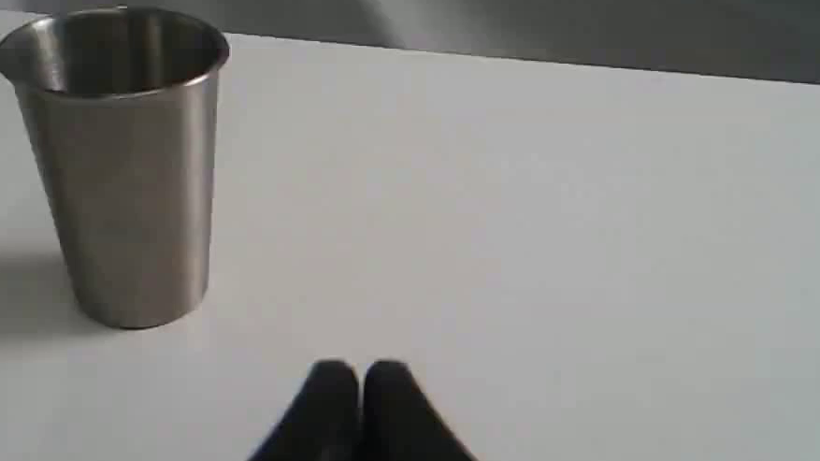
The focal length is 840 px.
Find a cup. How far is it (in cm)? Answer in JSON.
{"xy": [108, 70], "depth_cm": 36.8}
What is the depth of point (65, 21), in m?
0.356
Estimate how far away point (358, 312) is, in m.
0.401
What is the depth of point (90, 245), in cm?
34.8
